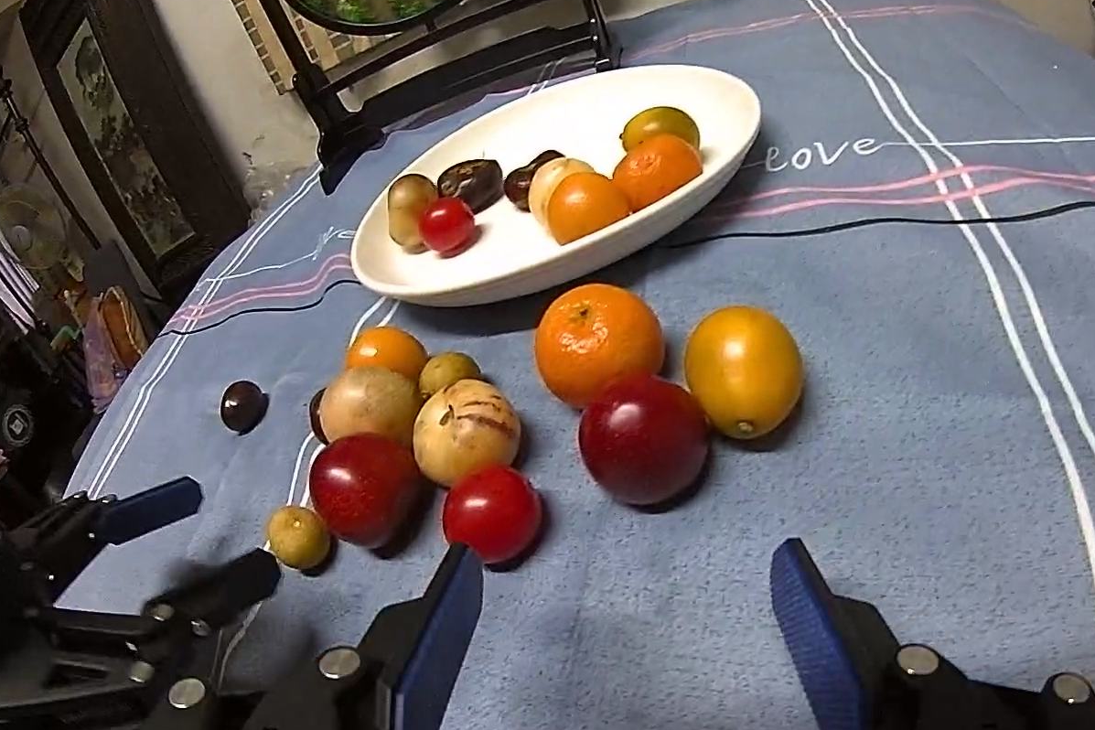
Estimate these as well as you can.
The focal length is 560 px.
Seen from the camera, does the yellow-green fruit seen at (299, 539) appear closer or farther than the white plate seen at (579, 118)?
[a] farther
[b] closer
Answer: [b]
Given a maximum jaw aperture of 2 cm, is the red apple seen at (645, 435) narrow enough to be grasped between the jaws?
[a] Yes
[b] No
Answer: [b]
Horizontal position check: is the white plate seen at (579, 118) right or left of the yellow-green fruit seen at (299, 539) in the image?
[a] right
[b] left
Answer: [a]
